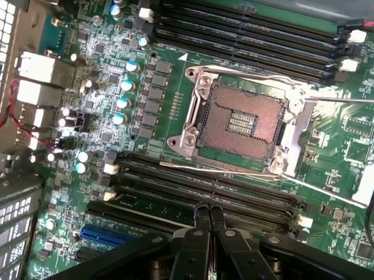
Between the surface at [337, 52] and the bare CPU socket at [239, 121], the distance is 3.3 inches.
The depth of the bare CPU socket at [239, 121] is 7.6 inches.
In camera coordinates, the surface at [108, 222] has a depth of 8.2 inches.
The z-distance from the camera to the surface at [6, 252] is 7.3 inches.
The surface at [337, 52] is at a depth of 7.0 inches.
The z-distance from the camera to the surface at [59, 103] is 8.0 inches.
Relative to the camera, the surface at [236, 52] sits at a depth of 7.4 inches.
